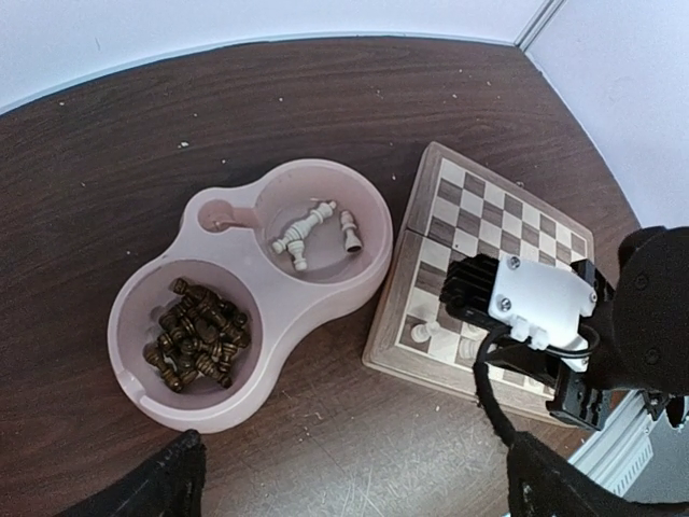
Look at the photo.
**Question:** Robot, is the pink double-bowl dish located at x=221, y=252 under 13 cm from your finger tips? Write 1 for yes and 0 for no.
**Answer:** 0

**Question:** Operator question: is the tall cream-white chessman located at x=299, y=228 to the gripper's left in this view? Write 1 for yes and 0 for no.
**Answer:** 1

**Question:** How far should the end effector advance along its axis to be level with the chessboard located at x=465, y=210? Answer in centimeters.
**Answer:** 33.8 cm.

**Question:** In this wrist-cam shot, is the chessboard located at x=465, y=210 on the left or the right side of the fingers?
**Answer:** Right.

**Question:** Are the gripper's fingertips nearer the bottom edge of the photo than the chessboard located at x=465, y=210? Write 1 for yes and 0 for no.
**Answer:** 1.

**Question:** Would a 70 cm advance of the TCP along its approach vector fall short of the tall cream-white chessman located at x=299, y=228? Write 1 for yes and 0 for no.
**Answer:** 0

